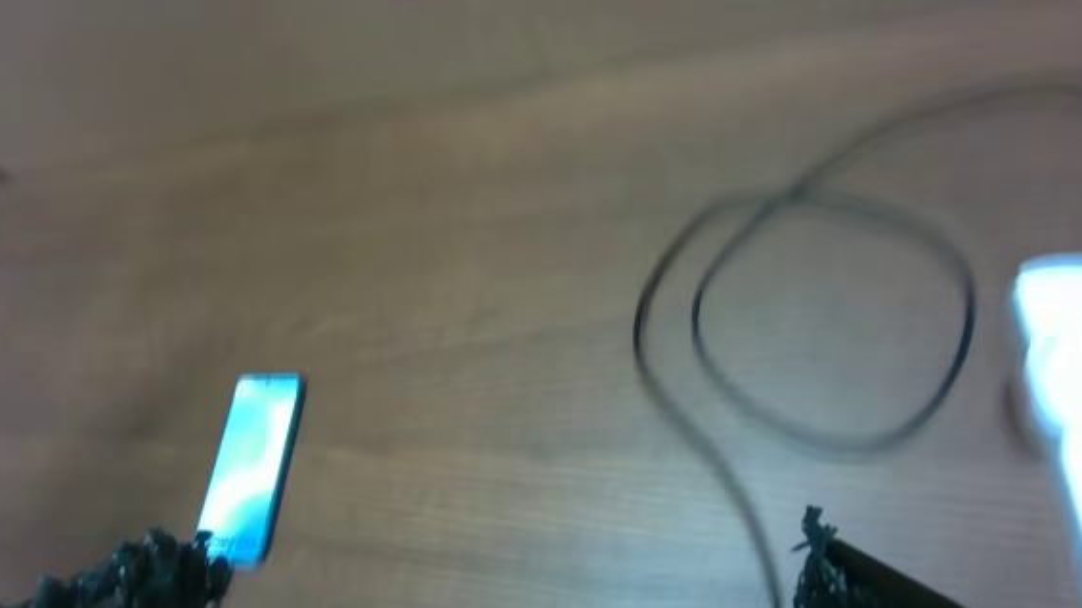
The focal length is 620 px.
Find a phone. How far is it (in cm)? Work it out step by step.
Pixel: (266, 408)
Opposite edges: (227, 559), (273, 374)
Size in the image = √((273 − 227)² + (559 − 374)²) = 191 px
True size ≈ 16.1 cm
Distance = focal length × true size ÷ size in the image = 620 × 16.1 ÷ 191 = 52.3 cm
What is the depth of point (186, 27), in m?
0.61
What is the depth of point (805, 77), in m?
0.51
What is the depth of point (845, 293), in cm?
43.1
